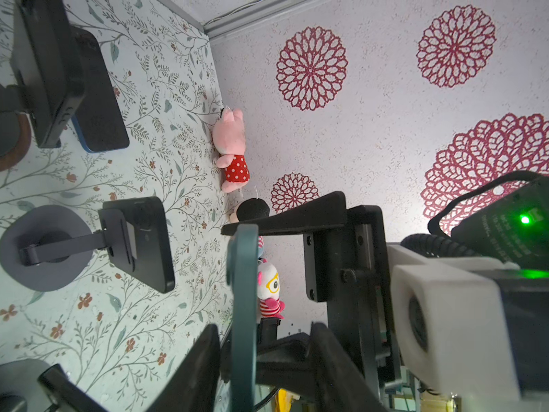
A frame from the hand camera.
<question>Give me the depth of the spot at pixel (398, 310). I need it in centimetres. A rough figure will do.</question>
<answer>10</answer>
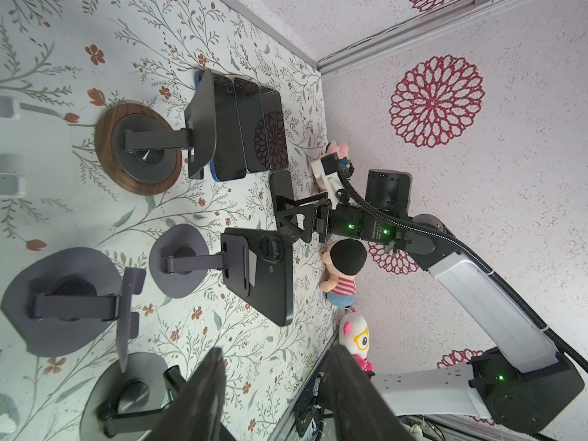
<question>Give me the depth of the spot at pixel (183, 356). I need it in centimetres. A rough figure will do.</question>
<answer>30</answer>
